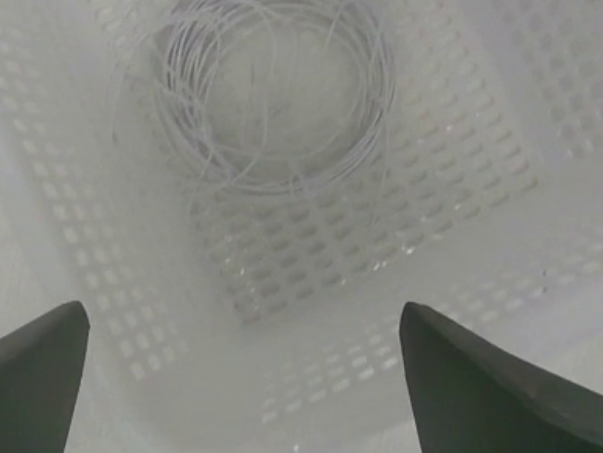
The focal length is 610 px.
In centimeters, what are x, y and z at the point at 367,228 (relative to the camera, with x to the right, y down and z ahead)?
(3.5, 0.1, 32.4)

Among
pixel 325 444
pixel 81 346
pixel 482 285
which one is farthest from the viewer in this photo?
pixel 482 285

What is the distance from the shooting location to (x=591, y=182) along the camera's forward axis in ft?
0.946

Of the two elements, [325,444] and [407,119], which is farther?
[407,119]

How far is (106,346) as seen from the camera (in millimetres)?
224

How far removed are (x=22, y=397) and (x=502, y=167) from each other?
0.905 ft

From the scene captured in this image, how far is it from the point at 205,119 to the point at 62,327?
0.216 m

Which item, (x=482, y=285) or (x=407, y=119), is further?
(x=407, y=119)

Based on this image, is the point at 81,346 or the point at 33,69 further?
the point at 33,69

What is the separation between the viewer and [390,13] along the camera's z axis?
332 millimetres

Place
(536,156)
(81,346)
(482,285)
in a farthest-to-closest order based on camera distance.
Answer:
(536,156), (482,285), (81,346)

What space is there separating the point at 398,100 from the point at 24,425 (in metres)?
0.267

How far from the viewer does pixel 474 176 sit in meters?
0.324

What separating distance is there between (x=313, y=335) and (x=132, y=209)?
0.109 metres

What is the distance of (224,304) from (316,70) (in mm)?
136

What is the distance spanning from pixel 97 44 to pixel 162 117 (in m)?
0.056

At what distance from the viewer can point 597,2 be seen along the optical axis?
0.263m

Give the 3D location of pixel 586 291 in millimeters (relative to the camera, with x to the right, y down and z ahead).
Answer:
(100, 23, 220)

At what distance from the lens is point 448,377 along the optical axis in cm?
11.8

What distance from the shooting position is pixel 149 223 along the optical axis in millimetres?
305

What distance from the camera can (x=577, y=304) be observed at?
0.219 m

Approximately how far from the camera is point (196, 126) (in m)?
0.328

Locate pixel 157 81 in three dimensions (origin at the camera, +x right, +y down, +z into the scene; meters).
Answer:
(-0.080, -0.080, 0.330)
